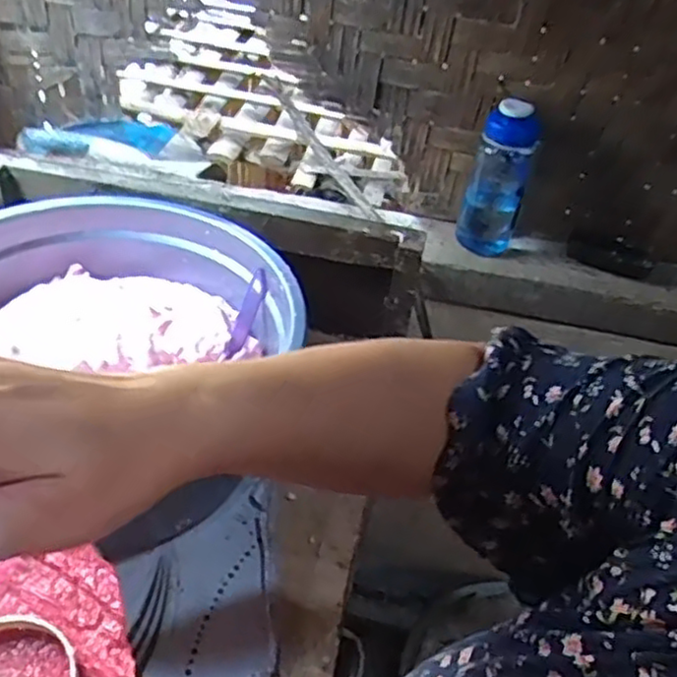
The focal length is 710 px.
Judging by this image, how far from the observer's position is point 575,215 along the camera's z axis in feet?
3.061

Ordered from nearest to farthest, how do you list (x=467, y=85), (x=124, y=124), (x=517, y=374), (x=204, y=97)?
(x=517, y=374) < (x=467, y=85) < (x=124, y=124) < (x=204, y=97)

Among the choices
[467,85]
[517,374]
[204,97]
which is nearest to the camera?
[517,374]

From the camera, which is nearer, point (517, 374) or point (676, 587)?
point (676, 587)

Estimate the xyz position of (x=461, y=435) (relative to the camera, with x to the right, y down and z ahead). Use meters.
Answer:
(0.058, 0.046, 0.338)

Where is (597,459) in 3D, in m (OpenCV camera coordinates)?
(0.110, 0.051, 0.300)

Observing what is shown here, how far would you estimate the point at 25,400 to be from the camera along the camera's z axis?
0.218 m

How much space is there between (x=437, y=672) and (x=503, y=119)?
25.22 inches

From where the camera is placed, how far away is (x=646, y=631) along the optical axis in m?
0.252

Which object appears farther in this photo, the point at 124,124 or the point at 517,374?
the point at 124,124

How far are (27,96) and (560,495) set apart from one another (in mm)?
966

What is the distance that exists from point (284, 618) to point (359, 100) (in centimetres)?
62.5

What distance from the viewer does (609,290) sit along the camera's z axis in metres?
0.893

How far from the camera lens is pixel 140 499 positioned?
0.773 ft

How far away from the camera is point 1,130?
1036 mm

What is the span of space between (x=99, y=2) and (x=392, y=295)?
0.535 m

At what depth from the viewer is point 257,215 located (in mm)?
835

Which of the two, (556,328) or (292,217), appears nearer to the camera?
(292,217)

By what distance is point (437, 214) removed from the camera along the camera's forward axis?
3.248ft

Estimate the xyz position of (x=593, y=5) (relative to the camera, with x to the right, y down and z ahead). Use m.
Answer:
(0.260, -0.340, 0.721)

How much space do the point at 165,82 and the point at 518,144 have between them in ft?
2.104

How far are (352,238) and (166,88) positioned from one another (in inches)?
22.14

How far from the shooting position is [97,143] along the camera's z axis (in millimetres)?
1020
